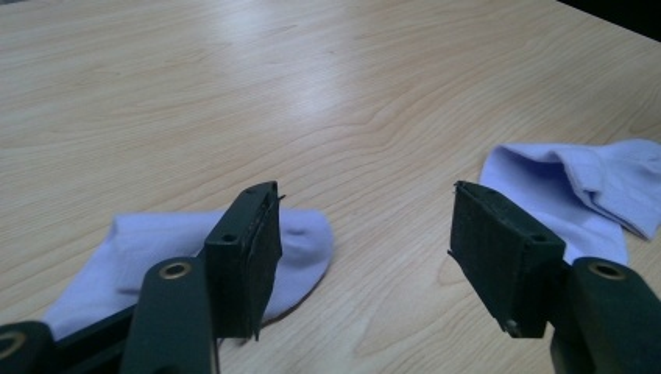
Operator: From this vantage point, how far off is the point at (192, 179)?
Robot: 21.1 cm
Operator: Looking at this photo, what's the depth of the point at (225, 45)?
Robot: 31.3 cm
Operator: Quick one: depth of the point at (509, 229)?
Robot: 7.5 cm
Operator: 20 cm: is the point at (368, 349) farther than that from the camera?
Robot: no
